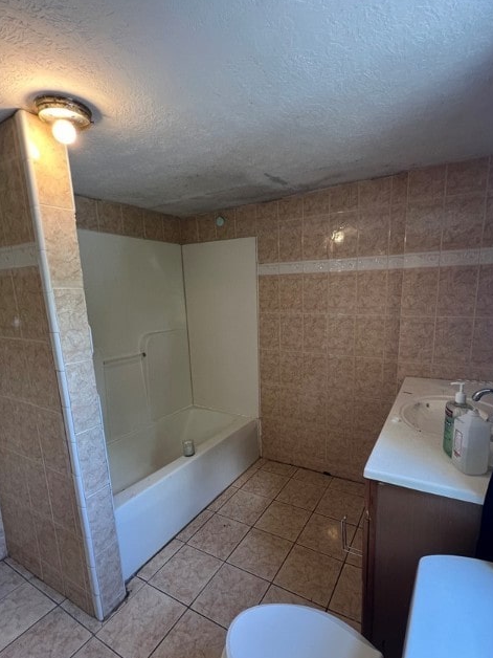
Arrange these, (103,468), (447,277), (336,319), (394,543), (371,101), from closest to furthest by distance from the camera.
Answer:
(394,543), (371,101), (103,468), (447,277), (336,319)

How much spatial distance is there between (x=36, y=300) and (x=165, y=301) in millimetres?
1519

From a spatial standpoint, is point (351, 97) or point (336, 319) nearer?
point (351, 97)

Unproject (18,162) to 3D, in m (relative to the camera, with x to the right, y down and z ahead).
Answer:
(-0.81, -0.59, 1.25)

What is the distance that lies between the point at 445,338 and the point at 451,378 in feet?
0.79

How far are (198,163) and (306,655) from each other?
6.59 ft

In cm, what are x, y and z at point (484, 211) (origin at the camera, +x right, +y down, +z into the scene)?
(127, -62, 168)

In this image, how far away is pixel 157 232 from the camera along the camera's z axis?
8.94 feet

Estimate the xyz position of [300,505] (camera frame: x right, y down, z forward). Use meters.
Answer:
(0.38, 1.23, 2.08)

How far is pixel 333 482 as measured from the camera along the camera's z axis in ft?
7.61

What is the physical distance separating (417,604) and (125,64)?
158 cm

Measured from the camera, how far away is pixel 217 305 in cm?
280

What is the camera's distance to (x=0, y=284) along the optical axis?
1424mm

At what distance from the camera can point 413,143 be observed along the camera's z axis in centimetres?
151

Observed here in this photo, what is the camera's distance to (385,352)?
6.82 feet

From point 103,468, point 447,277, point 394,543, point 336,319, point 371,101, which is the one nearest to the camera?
point 394,543

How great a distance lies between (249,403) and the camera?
2725mm

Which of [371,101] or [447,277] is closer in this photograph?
[371,101]

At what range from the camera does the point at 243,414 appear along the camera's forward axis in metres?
2.76

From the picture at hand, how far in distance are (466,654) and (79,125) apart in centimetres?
185

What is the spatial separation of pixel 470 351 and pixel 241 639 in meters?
1.74

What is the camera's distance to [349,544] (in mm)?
1723

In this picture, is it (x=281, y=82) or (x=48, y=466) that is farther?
(x=48, y=466)
